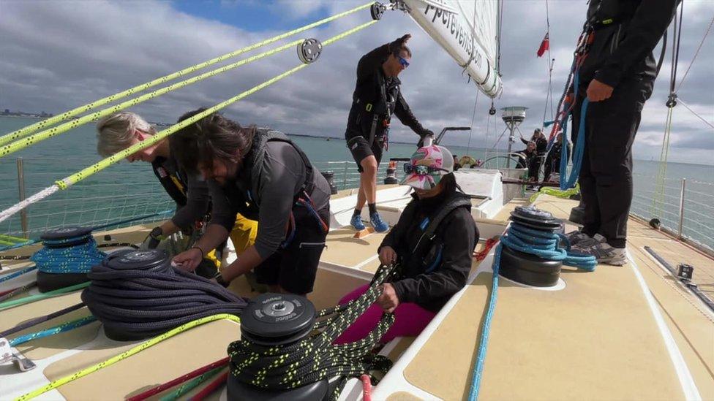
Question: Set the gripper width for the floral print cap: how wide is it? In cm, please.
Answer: 16 centimeters

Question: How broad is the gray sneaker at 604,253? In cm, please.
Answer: 10 centimeters

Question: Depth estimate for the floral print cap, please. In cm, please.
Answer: 170 centimeters

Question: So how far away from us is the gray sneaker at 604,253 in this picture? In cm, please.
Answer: 189 centimeters

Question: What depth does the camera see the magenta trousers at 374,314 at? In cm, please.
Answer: 174 centimeters

